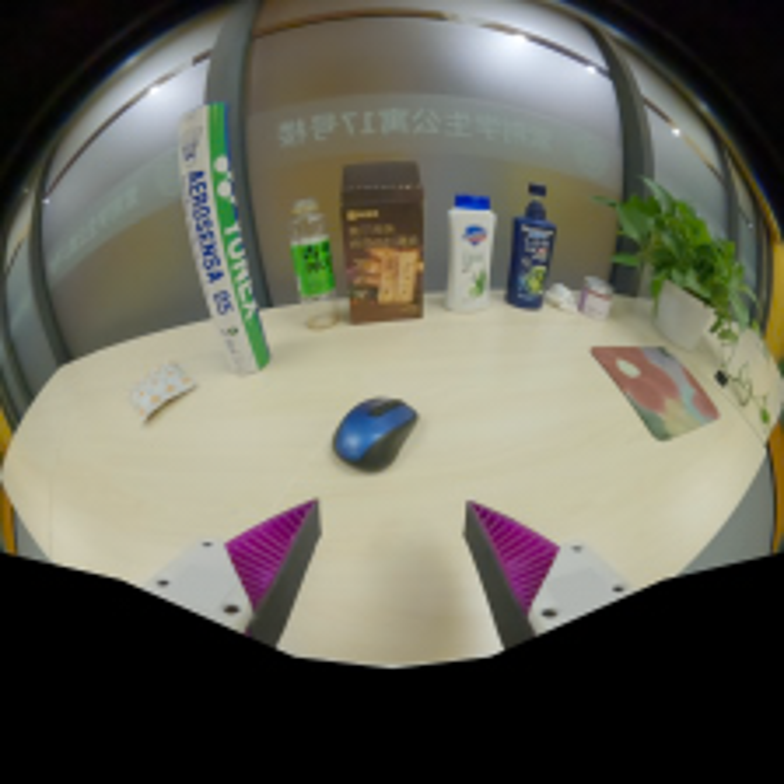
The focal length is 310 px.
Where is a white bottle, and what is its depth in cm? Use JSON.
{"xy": [470, 222], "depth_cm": 40.6}
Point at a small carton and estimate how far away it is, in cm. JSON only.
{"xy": [383, 201], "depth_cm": 36.4}
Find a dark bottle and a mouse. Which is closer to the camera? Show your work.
Dark bottle: at (533, 232), depth: about 42.3 cm
Mouse: at (372, 435), depth: about 26.5 cm
Compare the depths: 26.5 < 42.3
Closer to the camera: mouse
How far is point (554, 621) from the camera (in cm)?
5.5
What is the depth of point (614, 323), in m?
0.49
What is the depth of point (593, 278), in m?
0.50
